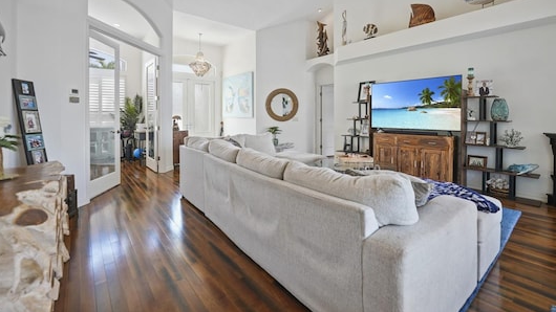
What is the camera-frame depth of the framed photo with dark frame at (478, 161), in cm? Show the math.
Edges: (467, 160), (487, 162)
Actual span across the view ≈ 30.0 cm
Span in the image = √((487 − 467)² + (162 − 160)²) = 20 px
Focal length ≈ 260 px
Distance = focal length × actual span / span in the image = 260 × 30.0 / 20 = 390.0 cm
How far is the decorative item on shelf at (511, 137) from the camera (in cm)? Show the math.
Edges: (500, 137), (523, 137)
Actual span across the view ≈ 32.0 cm
Span in the image = 523 − 500 = 23 px
Distance = focal length × actual span / span in the image = 260 × 32.0 / 23 = 361.7 cm
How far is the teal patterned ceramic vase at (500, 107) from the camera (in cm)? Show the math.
Edges: (499, 97), (499, 120)
Actual span across the view ≈ 32.4 cm
Span in the image = 120 − 97 = 23 px
Distance = focal length × actual span / span in the image = 260 × 32.4 / 23 = 366.3 cm
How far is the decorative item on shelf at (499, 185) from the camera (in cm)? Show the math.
Edges: (486, 185), (508, 185)
Actual span across the view ≈ 31.5 cm
Span in the image = 508 − 486 = 22 px
Distance = focal length × actual span / span in the image = 260 × 31.5 / 22 = 372.3 cm
